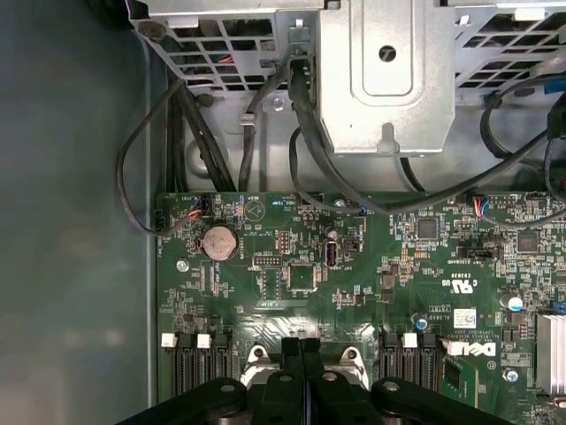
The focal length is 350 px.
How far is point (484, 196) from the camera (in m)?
0.19
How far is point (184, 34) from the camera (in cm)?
14.8
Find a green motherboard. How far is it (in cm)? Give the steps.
Location: (268, 267)
Endpoints: (158, 303), (557, 311)
Span in pixels = sqrt((557 - 158)**2 + (311 - 303)**2) = 399 px
True span ~ 23.6 cm
Distance = focal length * true span / span in pixels = 350 * 23.6 / 399 = 20.7 cm
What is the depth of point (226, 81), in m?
0.20
